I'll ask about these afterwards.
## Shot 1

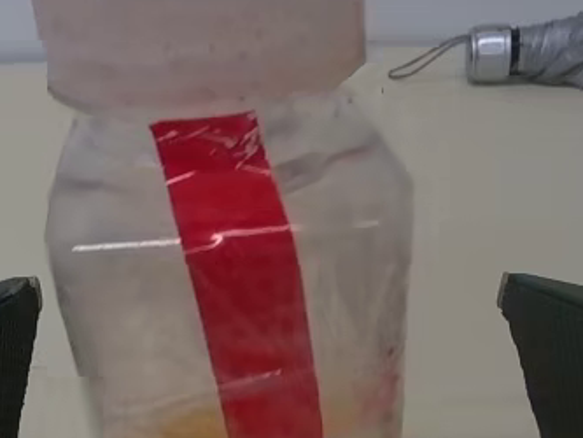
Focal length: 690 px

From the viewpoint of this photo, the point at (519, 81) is 0.472 m away.
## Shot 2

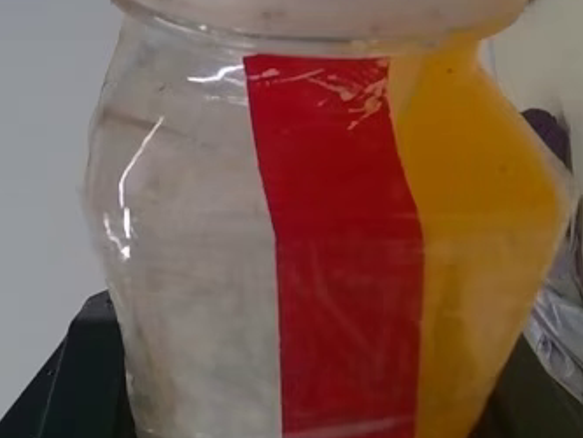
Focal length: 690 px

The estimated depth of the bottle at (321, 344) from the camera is 0.061 m.
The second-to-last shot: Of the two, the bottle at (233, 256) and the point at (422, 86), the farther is the point at (422, 86).
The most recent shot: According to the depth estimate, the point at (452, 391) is 0.065 m from the camera.
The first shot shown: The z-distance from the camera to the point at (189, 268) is 0.079 m.
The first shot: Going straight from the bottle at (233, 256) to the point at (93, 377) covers 0.028 m.
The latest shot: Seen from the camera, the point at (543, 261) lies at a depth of 0.067 m.
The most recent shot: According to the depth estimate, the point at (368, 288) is 0.059 m from the camera.
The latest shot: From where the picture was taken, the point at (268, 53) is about 0.063 m away.
